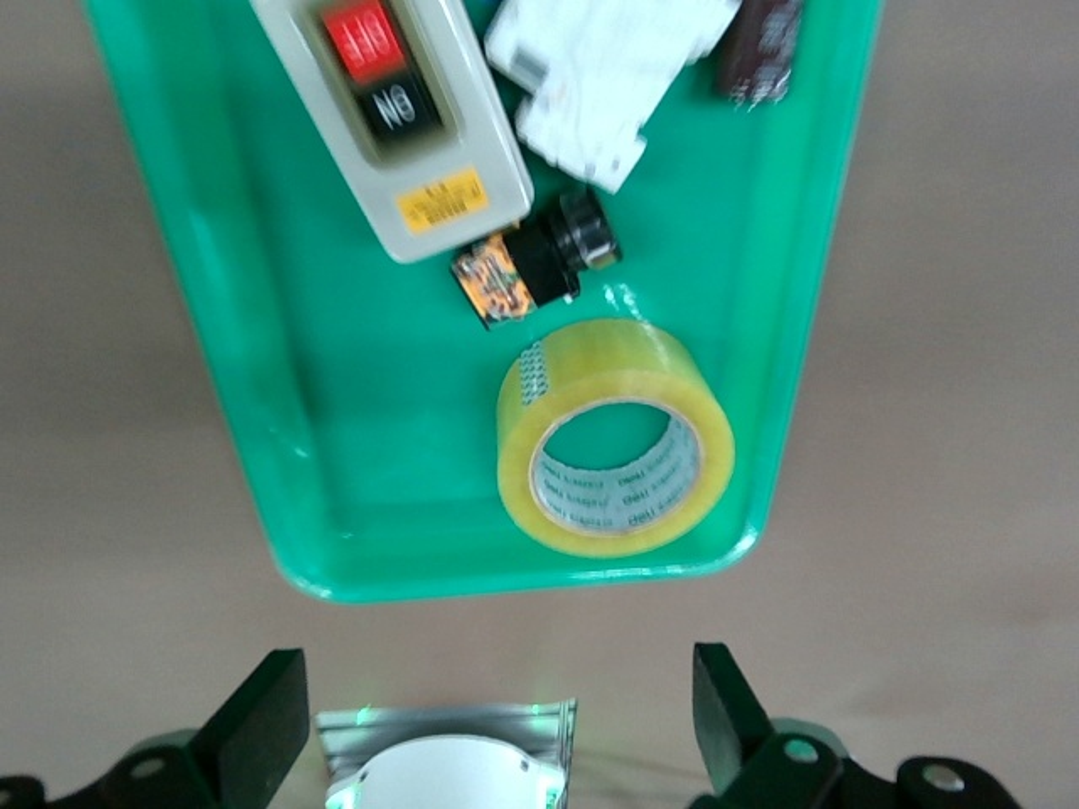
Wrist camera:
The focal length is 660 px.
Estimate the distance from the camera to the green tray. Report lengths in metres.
0.317 m
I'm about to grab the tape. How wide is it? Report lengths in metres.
0.107 m
